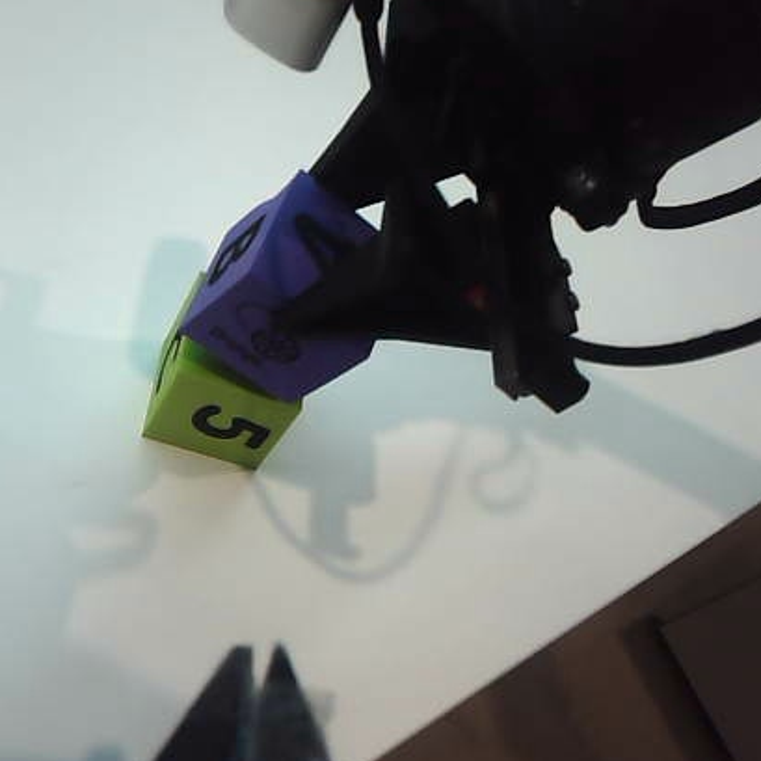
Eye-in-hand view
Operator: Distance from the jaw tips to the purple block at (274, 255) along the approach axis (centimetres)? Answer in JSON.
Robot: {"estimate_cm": 19.0}
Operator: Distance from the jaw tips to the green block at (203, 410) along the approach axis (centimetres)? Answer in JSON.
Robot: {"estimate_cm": 20.6}
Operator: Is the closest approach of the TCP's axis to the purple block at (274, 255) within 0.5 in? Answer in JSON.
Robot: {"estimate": false}
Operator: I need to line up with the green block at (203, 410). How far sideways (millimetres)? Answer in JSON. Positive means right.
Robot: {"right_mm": -46}
